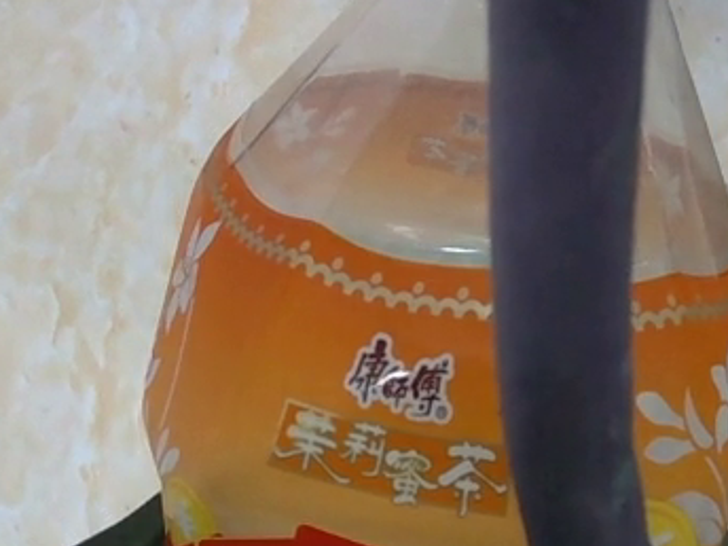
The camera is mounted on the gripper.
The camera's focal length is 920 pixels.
Seen from the camera, of the surface at (20, 320) and the surface at (307, 540) the further one is the surface at (20, 320).
The estimated depth of the surface at (375, 176) from the camera is 0.09 meters.
Measured from the camera, the surface at (3, 155) is 0.42 meters away.
The distance from the camera to the surface at (75, 303) is 0.39 meters.
